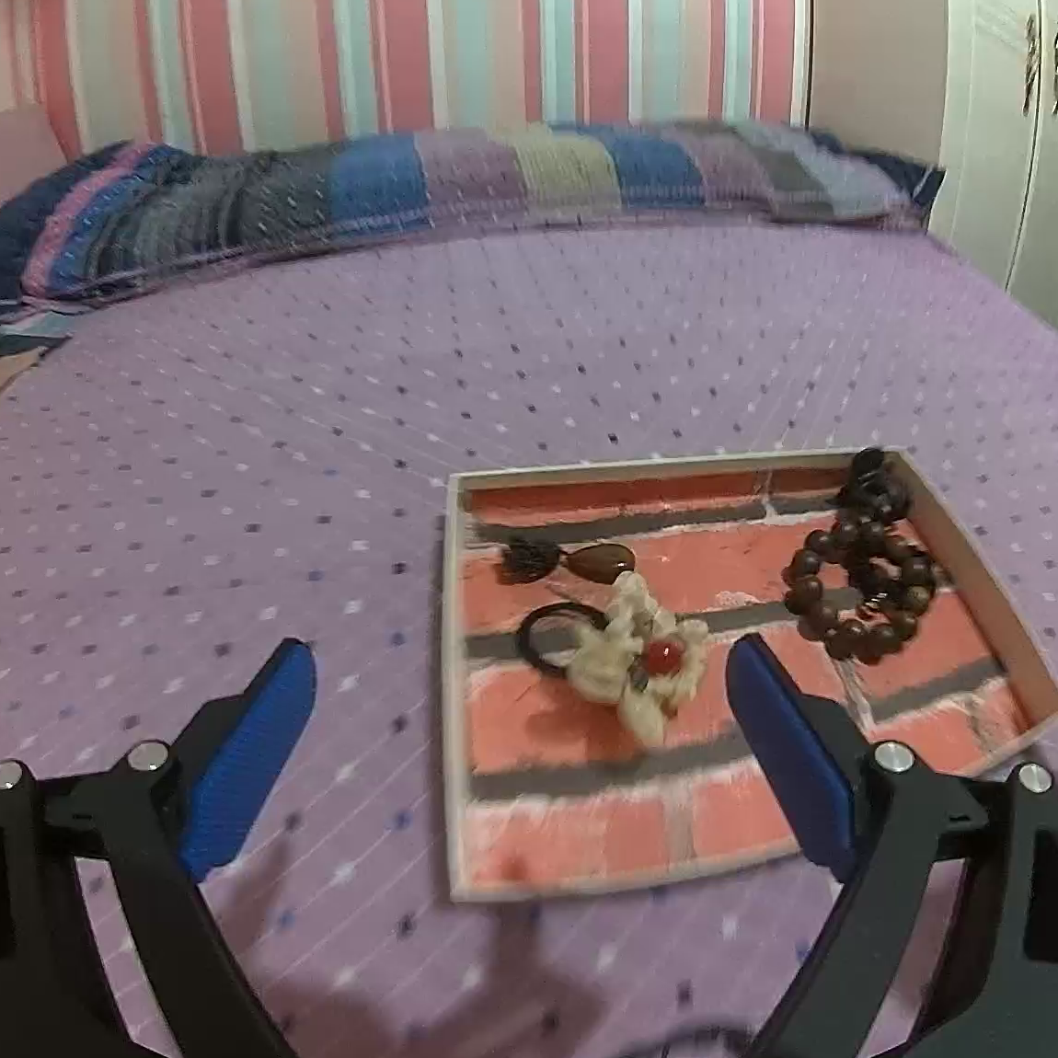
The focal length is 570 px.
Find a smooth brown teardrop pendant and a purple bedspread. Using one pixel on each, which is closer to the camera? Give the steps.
Smooth brown teardrop pendant: pixel (600, 564), depth ≈ 32.0 cm
Purple bedspread: pixel (217, 477), depth ≈ 41.2 cm
Compare the depths: 32.0 < 41.2
Answer: smooth brown teardrop pendant
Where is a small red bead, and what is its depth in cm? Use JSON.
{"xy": [661, 655], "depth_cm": 25.5}
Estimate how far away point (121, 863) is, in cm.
4.7
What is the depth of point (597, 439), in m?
0.426
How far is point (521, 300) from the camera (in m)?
0.639
